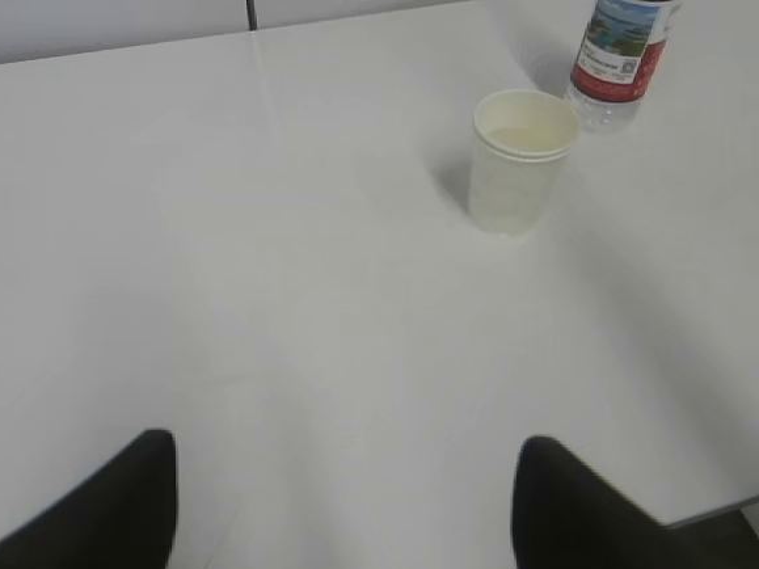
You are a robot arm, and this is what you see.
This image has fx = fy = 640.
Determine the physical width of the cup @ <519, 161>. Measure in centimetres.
5.9 centimetres
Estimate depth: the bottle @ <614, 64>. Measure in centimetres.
51.1 centimetres
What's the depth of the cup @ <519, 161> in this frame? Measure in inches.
16.7 inches
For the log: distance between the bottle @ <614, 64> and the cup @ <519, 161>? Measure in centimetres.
16.1 centimetres
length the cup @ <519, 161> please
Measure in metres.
0.104 metres
